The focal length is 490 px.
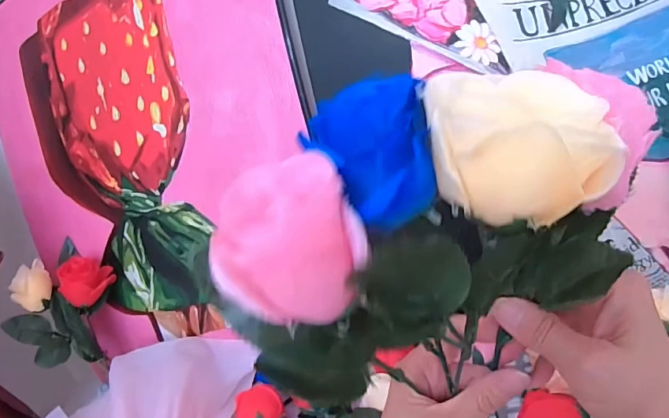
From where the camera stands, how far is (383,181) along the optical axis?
5.94 inches

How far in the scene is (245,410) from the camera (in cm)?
42.7

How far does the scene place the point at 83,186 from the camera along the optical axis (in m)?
0.536

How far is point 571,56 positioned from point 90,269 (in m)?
0.543

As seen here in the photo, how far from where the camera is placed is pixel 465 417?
0.216m

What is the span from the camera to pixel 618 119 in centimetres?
14.8

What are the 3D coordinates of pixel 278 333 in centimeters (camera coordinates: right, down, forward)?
(-2.5, 5.1, 19.8)

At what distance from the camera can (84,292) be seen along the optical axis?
0.512 meters

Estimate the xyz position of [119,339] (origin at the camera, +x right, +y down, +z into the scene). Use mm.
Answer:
(-296, 163, 590)

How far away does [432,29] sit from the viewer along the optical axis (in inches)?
15.28

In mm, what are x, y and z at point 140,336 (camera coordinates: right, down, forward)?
(-260, 156, 583)

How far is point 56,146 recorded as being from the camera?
53.0 cm

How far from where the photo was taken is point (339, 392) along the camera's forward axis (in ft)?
0.667
